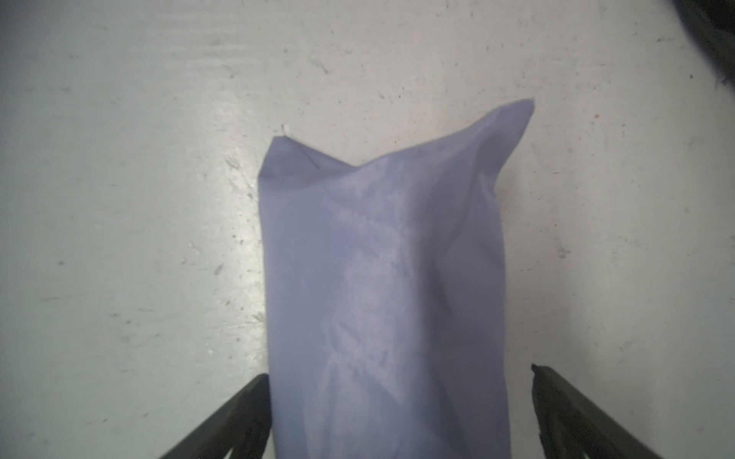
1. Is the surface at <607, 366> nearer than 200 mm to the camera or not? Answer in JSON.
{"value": true}
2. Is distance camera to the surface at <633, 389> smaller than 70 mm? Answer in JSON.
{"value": false}
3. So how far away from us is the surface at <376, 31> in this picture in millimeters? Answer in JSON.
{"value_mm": 102}
